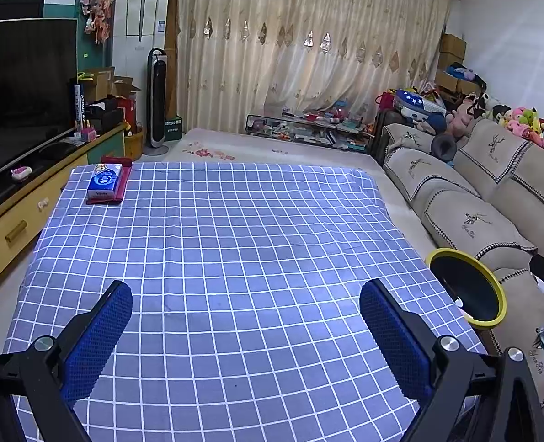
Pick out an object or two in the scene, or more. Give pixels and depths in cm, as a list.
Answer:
- blue tissue pack (104, 181): 42.2 cm

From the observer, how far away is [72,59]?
130.3 cm

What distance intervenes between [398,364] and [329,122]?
2781 millimetres

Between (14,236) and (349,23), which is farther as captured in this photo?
(349,23)

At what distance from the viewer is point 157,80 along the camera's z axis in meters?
2.022

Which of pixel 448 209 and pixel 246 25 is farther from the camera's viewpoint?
pixel 246 25

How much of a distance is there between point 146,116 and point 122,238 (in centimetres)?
227.2

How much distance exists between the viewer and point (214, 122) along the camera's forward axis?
2.807m

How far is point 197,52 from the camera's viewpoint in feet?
7.887

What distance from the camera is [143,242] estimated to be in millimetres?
368

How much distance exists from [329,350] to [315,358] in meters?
0.020

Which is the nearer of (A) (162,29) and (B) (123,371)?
(B) (123,371)

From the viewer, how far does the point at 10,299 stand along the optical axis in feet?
2.738

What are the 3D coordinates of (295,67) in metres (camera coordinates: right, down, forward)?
(0.272, -1.555, 2.564)

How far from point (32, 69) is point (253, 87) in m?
2.099

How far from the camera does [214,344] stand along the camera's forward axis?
264 mm

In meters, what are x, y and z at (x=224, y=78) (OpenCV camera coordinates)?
(-0.457, -1.448, 2.572)

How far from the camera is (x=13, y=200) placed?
896mm
